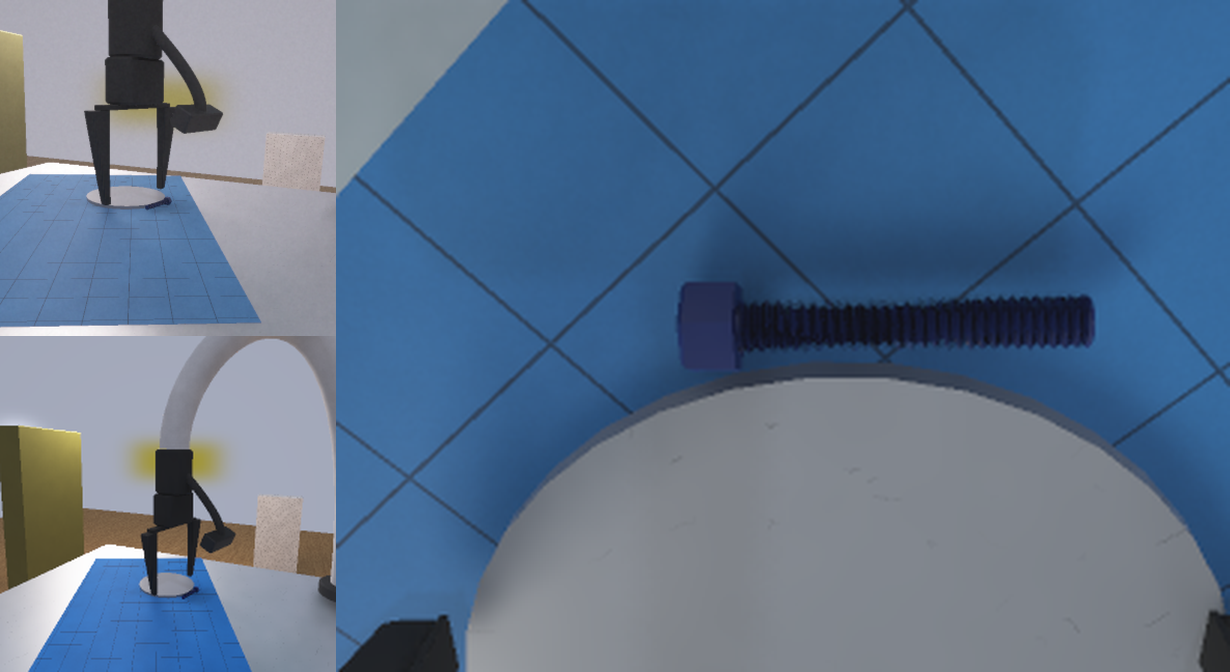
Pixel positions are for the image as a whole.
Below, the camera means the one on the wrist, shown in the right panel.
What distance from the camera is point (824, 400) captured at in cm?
10.9

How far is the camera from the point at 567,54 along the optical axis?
0.099m

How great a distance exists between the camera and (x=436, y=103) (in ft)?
0.335

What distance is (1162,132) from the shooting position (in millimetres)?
97

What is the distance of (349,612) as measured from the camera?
0.438 feet

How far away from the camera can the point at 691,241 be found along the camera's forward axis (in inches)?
4.20

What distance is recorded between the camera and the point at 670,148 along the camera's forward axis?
4.03 inches
